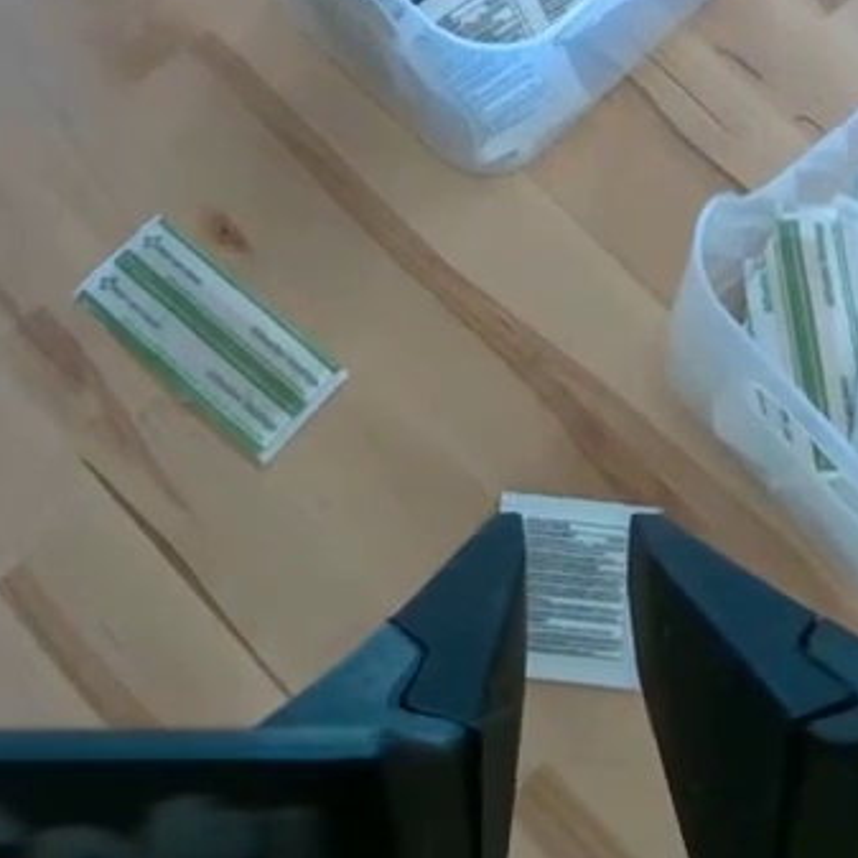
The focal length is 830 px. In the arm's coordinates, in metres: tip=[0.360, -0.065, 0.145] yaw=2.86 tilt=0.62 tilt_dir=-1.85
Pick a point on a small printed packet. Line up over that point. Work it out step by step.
Small printed packet: pixel (576, 589)
Spot straight below the gripper: (552, 606)
Gap right in the picture: about 0.008 m
Gap up in the picture: about 0.005 m
Picture right, in the arm's axes = (cos(yaw), sin(yaw)) = (cos(2.86), sin(2.86)) = (-0.961, 0.278)
Picture up, in the arm's axes = (-sin(yaw), cos(yaw)) = (-0.278, -0.961)
Move = gap right * picture right + gap up * picture up = 0.008 * (-0.961, 0.278) + 0.005 * (-0.278, -0.961) = (-0.009, -0.003) m
Goal = tip + move = (0.360, -0.065) + (-0.009, -0.003) = (0.351, -0.068) m
Length of the move = sqrt((-0.009)^2 + (-0.003)^2) = 0.009 m
Lined up to begin with (within 0.02 m)? 0.009 < 0.02, so yes
